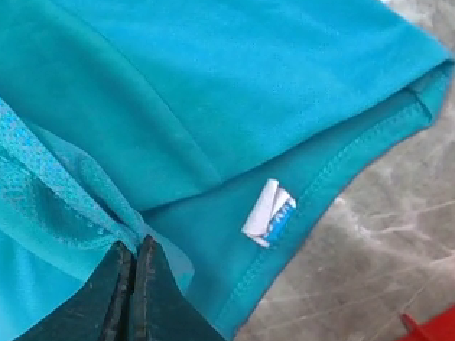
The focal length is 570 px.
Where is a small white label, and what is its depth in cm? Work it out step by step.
Pixel: (269, 213)
Edge pixels: (253, 239), (285, 189)
Apparent size = sqrt((285 - 253)^2 + (239 - 189)^2) = 59 px
True size ≈ 2.6 cm
Depth = focal length * true size / apparent size = 570 * 2.6 / 59 = 25.1 cm
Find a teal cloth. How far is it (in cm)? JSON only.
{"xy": [119, 13], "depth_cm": 24.0}
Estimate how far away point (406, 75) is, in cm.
22.6
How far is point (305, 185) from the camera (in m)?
0.250
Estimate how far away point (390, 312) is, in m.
0.260
